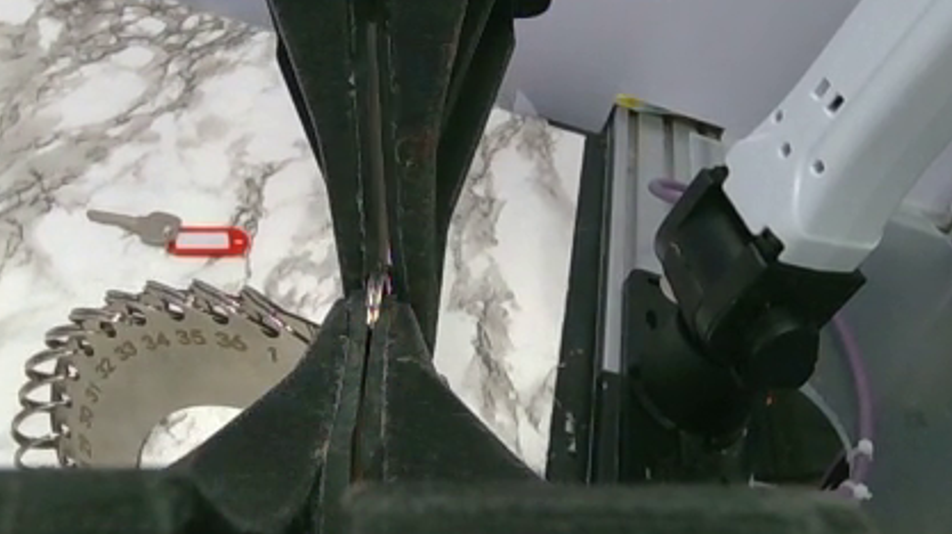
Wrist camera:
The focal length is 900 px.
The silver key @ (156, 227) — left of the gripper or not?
yes
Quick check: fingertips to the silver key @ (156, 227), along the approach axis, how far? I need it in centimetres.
24.5 centimetres
